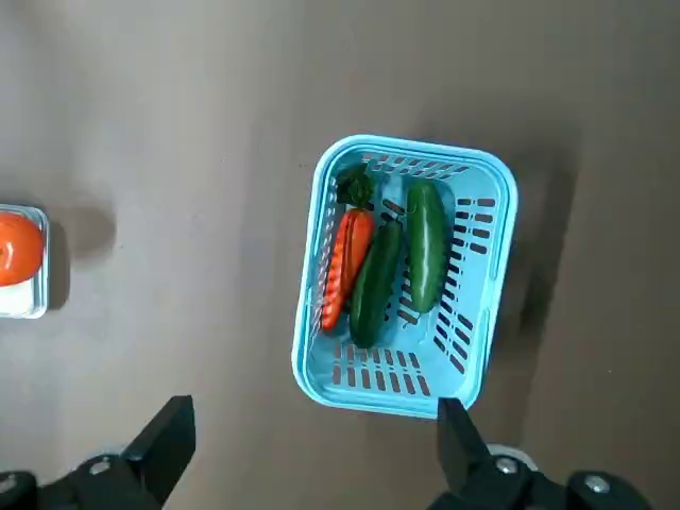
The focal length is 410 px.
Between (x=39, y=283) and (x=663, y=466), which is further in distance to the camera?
(x=663, y=466)

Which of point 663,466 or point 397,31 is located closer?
point 397,31

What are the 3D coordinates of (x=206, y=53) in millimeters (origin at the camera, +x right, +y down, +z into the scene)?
(-170, -257, 517)

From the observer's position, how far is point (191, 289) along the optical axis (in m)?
0.56

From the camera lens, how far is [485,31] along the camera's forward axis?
517mm

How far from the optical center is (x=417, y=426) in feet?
1.95

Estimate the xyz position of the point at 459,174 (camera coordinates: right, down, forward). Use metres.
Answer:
(0.134, -0.093, 0.467)

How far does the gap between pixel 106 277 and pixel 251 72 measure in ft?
1.10

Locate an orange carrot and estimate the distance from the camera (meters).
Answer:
(346, 265), 0.520 meters

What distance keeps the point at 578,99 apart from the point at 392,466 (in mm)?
570

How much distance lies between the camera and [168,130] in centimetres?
53.0

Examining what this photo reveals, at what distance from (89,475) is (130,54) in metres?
0.56

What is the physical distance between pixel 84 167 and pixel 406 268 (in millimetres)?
446

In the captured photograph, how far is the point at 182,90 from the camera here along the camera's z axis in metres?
0.52

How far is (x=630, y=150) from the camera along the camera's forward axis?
1.776ft

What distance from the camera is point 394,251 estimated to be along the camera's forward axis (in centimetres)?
52.4

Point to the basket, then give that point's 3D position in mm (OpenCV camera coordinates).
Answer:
(409,271), at (90, 19, 544)

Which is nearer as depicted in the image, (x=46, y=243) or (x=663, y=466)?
(x=46, y=243)

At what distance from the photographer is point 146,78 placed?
520 millimetres
